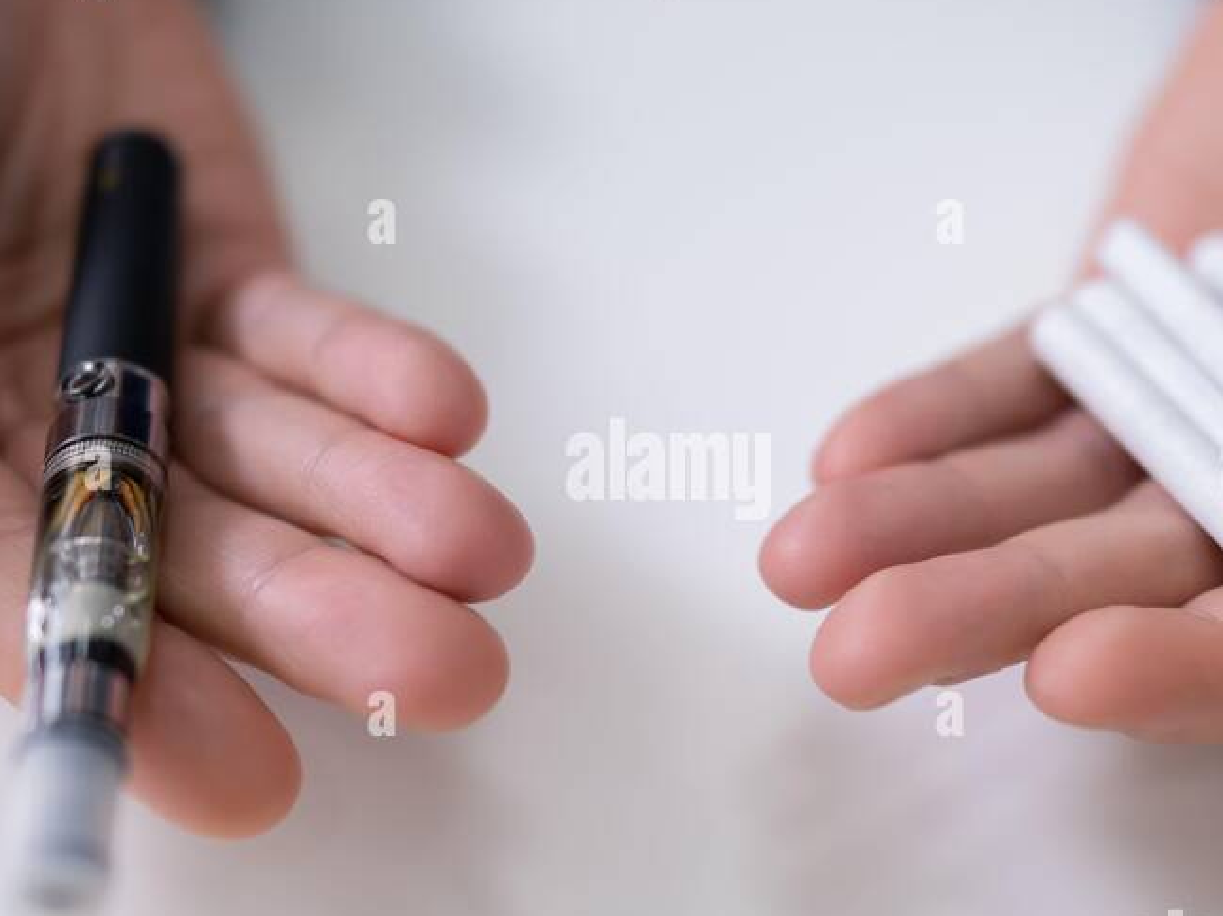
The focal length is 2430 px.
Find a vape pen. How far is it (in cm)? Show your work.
Pixel: (101, 523)
Endpoints: (55, 899), (137, 131)
Size in the image = √((137 - 55)² + (899 - 131)²) = 772 px
Actual size ≈ 9.2 cm
Depth = focal length · actual size / size in the image = 2430 · 9.2 / 772 = 29.0 cm
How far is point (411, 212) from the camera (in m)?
0.383
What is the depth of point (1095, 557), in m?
0.298
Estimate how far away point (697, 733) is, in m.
0.318
